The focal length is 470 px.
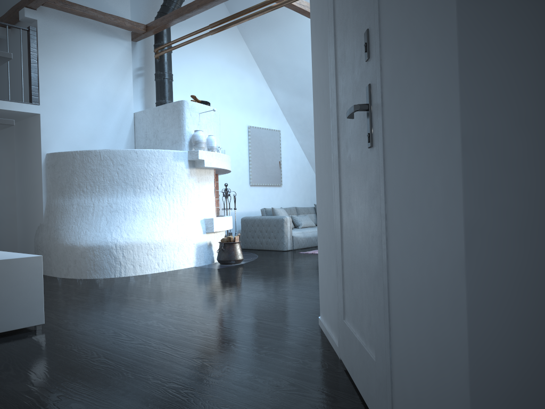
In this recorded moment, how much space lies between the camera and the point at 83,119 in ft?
22.0

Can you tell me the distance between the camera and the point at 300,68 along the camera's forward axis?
9215 millimetres

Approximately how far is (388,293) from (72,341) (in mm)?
2218

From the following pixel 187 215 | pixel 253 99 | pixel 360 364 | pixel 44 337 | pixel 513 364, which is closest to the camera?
pixel 513 364

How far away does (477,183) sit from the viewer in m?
0.91

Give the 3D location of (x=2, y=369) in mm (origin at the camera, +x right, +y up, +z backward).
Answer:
(-1390, -849, -2433)

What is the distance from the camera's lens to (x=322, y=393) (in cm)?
198

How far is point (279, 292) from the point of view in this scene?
14.2ft

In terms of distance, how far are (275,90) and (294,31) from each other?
1.47 meters

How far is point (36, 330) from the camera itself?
3216mm

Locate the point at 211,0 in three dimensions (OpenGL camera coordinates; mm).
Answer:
(-799, 2676, -6188)

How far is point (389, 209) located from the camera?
1442mm

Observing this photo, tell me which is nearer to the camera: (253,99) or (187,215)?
(187,215)

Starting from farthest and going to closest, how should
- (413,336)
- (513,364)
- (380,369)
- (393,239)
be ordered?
(380,369), (393,239), (413,336), (513,364)

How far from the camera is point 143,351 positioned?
2.65 metres

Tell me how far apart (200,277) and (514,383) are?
4.75 metres

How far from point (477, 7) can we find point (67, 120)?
21.4 ft

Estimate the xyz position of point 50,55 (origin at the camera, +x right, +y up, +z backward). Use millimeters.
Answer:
(-2991, 2007, -6368)

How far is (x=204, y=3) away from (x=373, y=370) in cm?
578

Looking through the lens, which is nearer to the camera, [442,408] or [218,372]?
[442,408]

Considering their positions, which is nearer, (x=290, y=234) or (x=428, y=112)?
(x=428, y=112)

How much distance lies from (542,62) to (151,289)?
4.39 metres

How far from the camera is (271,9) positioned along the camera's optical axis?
5.67 metres
